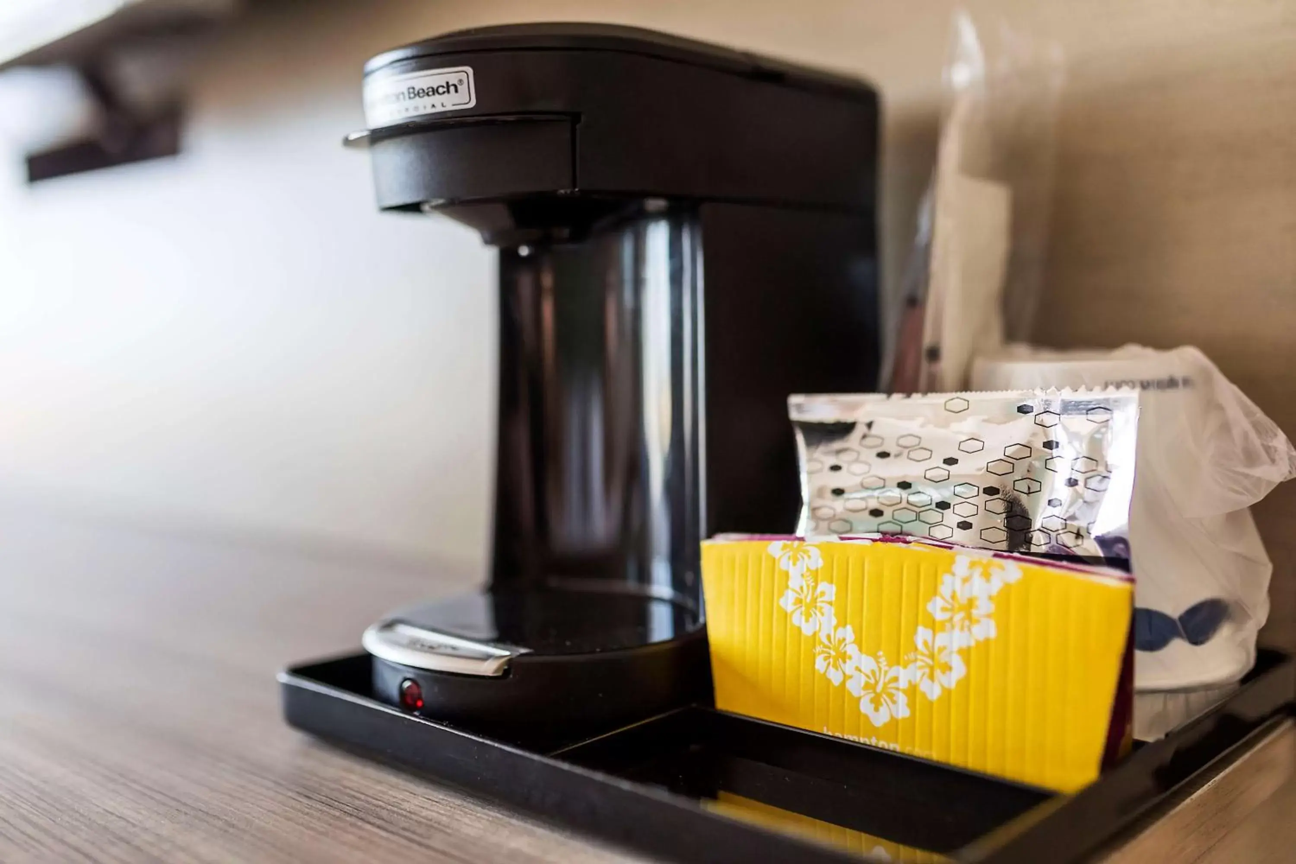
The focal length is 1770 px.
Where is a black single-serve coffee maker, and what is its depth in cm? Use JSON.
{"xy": [627, 340], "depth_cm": 68.2}
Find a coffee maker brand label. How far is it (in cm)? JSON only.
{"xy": [417, 95], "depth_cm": 59.0}
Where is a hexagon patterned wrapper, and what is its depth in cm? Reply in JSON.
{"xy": [972, 468], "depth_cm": 55.6}
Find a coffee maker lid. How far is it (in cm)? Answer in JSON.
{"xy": [608, 125], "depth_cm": 59.3}
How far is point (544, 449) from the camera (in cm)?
71.1
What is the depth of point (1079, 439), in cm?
53.7
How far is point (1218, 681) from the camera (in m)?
0.586
